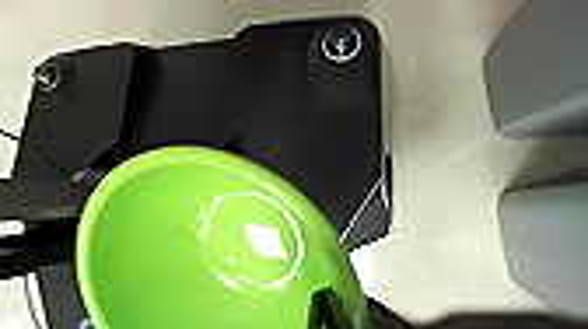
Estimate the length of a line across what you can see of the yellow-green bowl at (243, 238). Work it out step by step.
Physical size ≈ 11.7 cm
Edge pixels: (78, 238), (337, 238)
Size in the image = 337 − 78 = 259 px
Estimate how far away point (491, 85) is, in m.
0.647
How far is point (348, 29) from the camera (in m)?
0.456
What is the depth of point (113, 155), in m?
0.525
